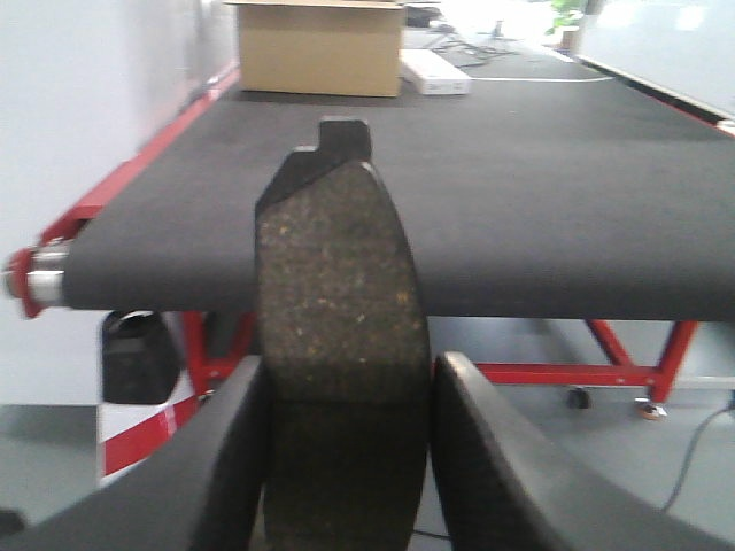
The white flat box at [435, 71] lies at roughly 170.5 cm from the camera.
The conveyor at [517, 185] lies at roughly 98.1 cm from the camera.
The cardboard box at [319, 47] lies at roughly 153.7 cm from the camera.
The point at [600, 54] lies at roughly 209.3 cm from the camera.
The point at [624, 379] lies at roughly 136.2 cm from the camera.
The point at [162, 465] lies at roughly 7.7 cm from the camera.
